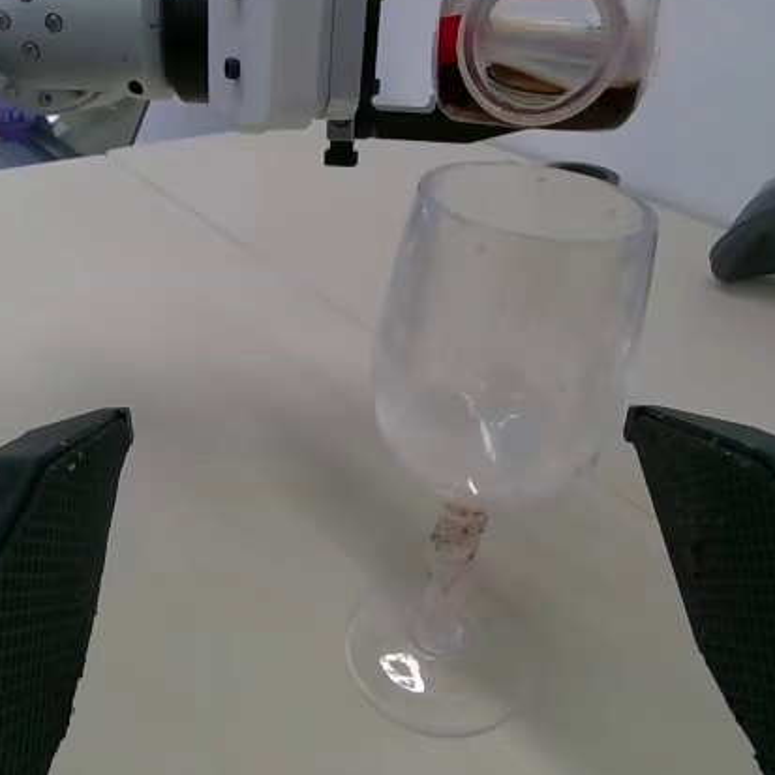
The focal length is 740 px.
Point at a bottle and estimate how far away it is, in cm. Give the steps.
Pixel: (530, 75)
Edge pixels: (438, 34), (655, 44)
Size in the image = √((655 - 438)² + (44 - 34)²) = 217 px
Physical size ≈ 5.1 cm
Depth = focal length · physical size / size in the image = 740 · 5.1 / 217 = 17.4 cm
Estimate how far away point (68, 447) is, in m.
0.083
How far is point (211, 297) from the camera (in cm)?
48.7
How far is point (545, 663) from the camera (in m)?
0.262
